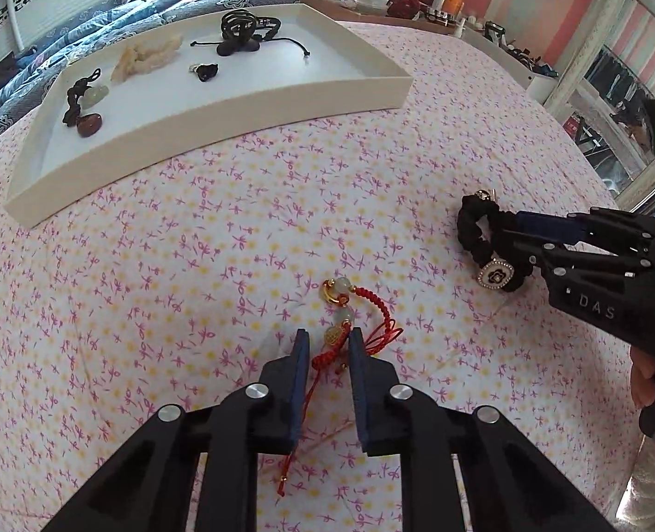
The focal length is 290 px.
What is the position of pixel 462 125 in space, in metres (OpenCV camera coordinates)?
(0.130, -0.136, 0.229)

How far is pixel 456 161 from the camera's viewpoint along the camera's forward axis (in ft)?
0.665

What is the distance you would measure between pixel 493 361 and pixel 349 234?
11.2 centimetres

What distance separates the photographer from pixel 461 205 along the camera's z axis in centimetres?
18.1

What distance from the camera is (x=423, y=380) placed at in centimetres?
12.9

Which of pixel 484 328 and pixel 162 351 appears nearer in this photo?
pixel 162 351

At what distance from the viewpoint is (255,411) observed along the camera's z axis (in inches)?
2.77

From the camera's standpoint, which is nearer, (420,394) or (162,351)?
(420,394)

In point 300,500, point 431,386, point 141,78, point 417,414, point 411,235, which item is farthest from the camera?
point 141,78

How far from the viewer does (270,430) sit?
66 millimetres

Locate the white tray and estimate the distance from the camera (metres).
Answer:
(217, 112), 0.149 metres

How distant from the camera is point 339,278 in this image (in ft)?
0.476

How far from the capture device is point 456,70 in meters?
0.297

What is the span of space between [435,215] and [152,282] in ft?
0.561

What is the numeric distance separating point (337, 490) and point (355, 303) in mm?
94

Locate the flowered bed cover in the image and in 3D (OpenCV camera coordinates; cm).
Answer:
(189, 274), at (-7.0, 0.4, 13.3)

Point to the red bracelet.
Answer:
(331,356)

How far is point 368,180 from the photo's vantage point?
0.577ft

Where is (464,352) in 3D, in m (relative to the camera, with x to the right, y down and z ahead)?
(0.075, 0.047, 0.139)

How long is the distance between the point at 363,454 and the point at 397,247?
11.1cm
